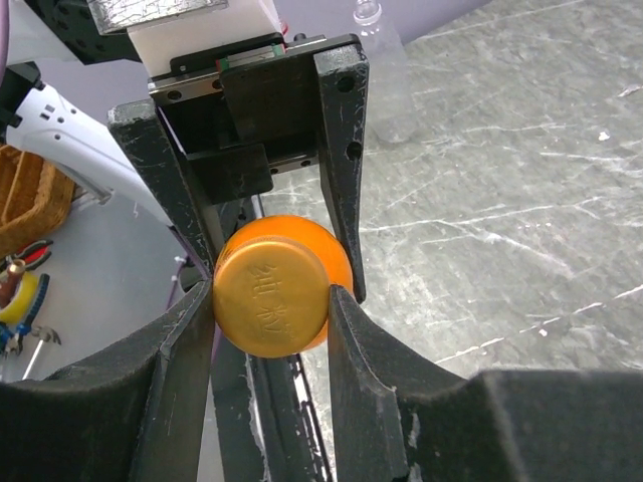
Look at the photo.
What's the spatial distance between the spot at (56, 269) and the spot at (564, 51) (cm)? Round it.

approximately 89 centimetres

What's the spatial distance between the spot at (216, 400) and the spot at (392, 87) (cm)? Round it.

approximately 45 centimetres

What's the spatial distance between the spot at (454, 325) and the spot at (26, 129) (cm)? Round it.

approximately 49 centimetres

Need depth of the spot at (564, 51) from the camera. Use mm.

approximately 627 millimetres

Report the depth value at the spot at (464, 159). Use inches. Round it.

approximately 23 inches

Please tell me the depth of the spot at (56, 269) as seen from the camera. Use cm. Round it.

approximately 76 centimetres

